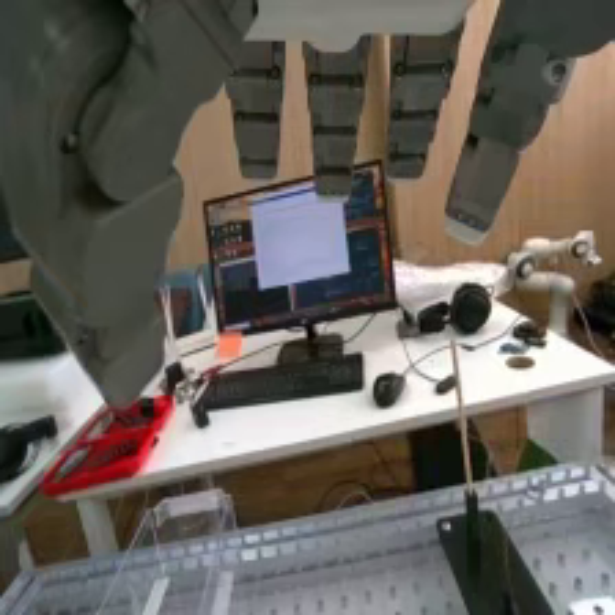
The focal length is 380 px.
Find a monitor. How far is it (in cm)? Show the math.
Location: (284, 253)
Edge pixels: (212, 268), (389, 242)
Span in the image = sqrt((389 - 212)^2 + (268 - 242)^2) = 179 px
True span: about 52.2 cm
Depth = focal length * true span / span in the image = 380 * 52.2 / 179 = 110.8 cm
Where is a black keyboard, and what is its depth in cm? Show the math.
Location: (344, 374)
Edge pixels: (195, 404), (360, 365)
Span in the image = sqrt((360 - 195)^2 + (404 - 365)^2) = 170 px
True span: about 42.6 cm
Depth = focal length * true span / span in the image = 380 * 42.6 / 170 = 95.2 cm
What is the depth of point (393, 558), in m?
0.410
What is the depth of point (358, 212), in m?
1.061
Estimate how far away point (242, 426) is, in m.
0.852
